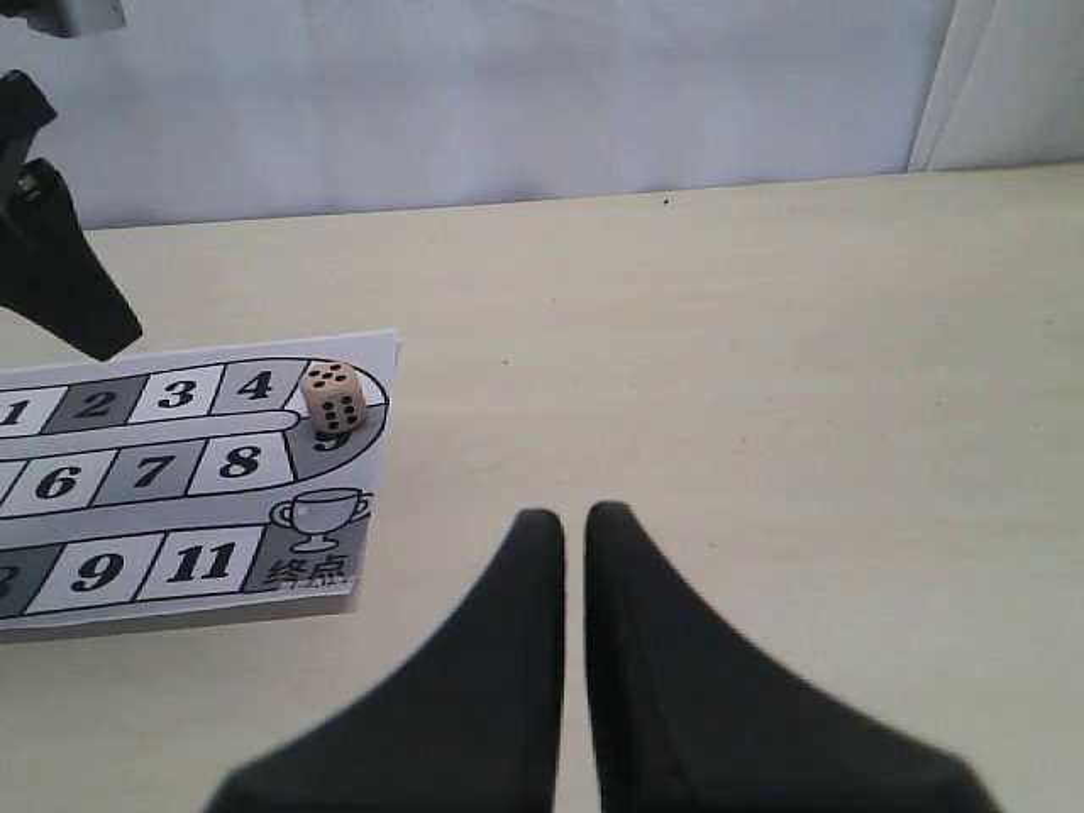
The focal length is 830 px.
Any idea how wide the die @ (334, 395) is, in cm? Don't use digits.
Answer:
Three centimetres.
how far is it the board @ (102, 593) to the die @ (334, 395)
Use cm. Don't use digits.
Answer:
Fourteen centimetres.
